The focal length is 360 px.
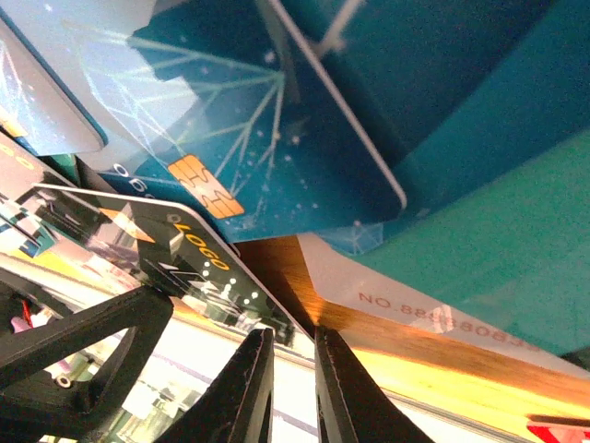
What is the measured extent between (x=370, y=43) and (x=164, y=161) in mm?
35

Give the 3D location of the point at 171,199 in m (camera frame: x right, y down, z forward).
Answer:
(-0.020, -0.003, 0.060)

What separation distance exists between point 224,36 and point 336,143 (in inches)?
0.56

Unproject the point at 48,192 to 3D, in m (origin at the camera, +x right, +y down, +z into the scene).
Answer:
(-0.059, -0.006, 0.087)

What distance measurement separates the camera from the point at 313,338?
0.097 meters

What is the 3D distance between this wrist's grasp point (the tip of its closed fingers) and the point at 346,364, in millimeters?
26

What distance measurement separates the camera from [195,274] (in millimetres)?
87

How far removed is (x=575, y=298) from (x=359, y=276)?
0.090ft

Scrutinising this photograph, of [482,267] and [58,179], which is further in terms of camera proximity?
[58,179]

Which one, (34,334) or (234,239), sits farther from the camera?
(34,334)

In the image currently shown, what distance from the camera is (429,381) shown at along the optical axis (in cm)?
8.8

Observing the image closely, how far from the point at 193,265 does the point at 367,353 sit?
0.160 feet

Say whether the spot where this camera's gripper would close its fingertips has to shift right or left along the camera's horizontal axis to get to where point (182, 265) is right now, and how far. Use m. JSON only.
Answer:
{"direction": "left", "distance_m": 0.027}

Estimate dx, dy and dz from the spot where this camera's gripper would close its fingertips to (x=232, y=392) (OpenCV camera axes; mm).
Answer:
(-11, -4, -34)

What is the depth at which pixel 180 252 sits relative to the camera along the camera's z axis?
78mm

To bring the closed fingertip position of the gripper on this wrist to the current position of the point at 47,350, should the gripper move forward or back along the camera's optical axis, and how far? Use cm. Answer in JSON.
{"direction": "forward", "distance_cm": 2.9}

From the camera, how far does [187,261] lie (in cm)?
8.1

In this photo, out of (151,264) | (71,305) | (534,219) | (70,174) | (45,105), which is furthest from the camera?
(71,305)

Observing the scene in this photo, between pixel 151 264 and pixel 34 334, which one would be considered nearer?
pixel 151 264

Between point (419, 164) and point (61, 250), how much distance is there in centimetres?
18.2

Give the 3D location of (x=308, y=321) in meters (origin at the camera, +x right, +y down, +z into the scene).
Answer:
(0.004, 0.026, 0.092)

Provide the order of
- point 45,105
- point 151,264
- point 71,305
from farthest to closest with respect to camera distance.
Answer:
point 71,305, point 151,264, point 45,105

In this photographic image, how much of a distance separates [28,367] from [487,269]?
0.481 feet

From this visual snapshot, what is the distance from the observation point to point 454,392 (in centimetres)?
8.6

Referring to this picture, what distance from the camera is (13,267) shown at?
1.102ft

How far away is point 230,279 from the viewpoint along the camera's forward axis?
0.078 metres

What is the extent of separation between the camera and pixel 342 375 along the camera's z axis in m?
0.068
